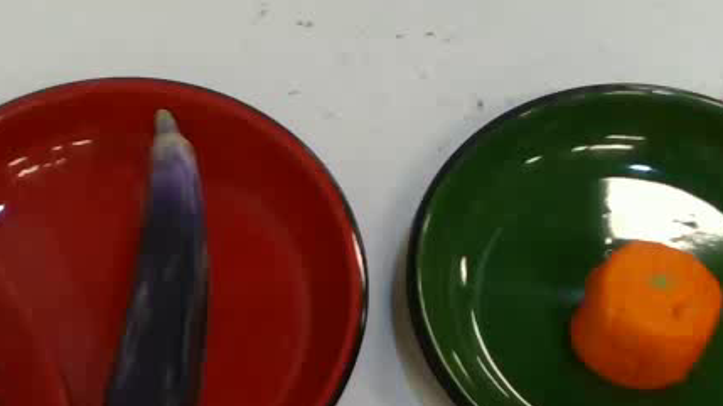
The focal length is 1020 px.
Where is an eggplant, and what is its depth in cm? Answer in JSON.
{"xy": [152, 393], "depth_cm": 44.3}
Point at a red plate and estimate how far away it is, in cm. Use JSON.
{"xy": [44, 176], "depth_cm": 53.4}
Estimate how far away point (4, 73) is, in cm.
57.2
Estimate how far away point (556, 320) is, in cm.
49.6
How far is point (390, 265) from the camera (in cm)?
51.7
